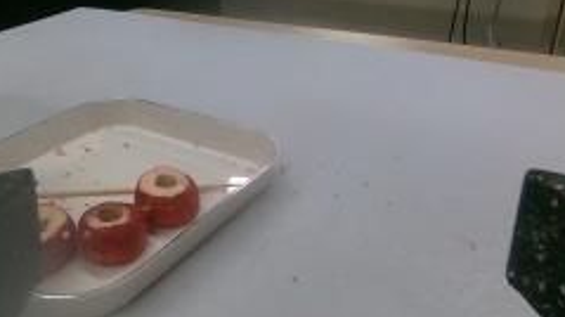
Which is at a greater distance from the camera, the white tray near <88, 150> or the round red fruit near <114, 228>?
The white tray
Let's figure out how wide the round red fruit near <114, 228> is. Report lengths in centimeters. Write numbers in words.
Three centimetres
From the white tray near <88, 150>, how far is the round red fruit near <114, 228> (centimeters)? Write numbers in words.
Twelve centimetres
